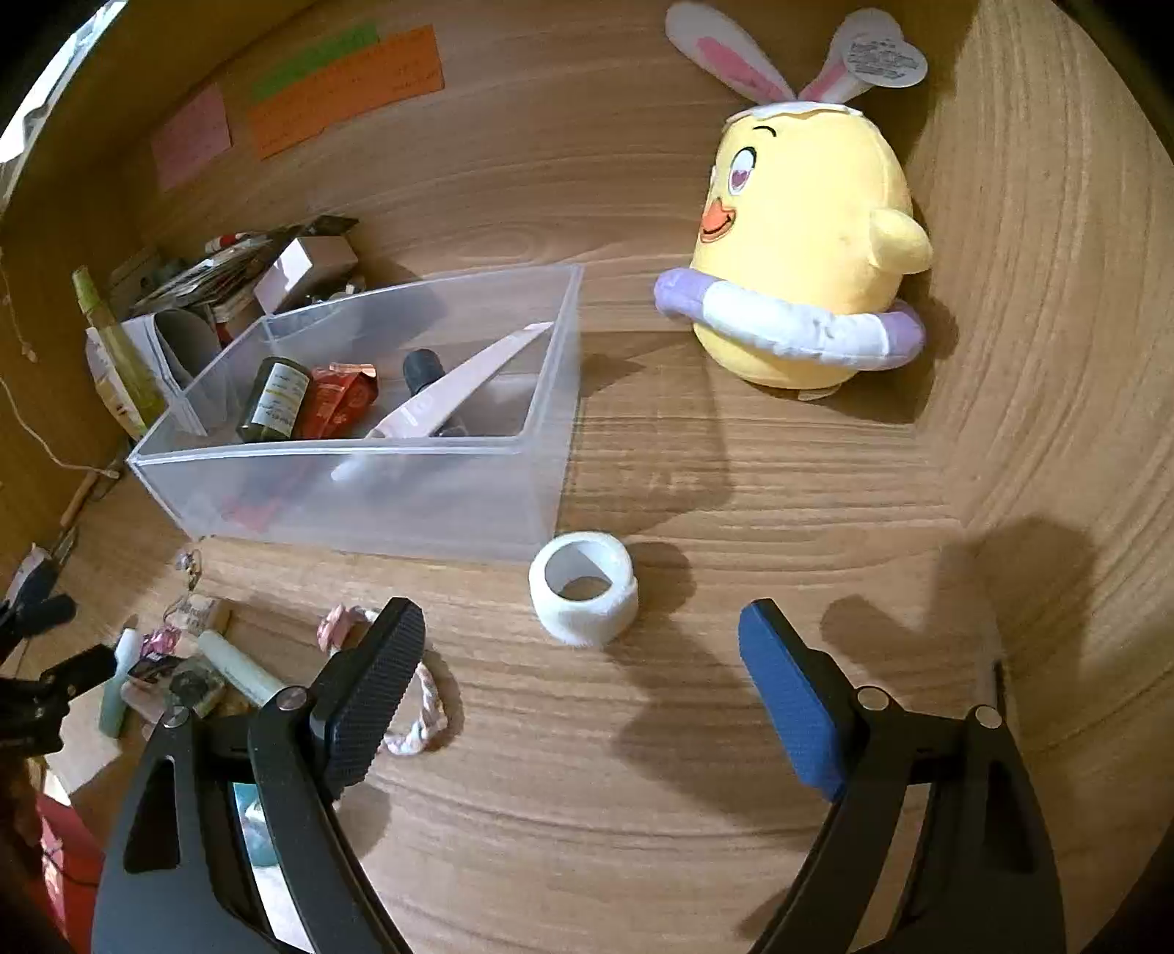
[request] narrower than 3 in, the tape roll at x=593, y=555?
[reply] Yes.
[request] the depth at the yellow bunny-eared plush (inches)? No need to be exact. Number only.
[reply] 6
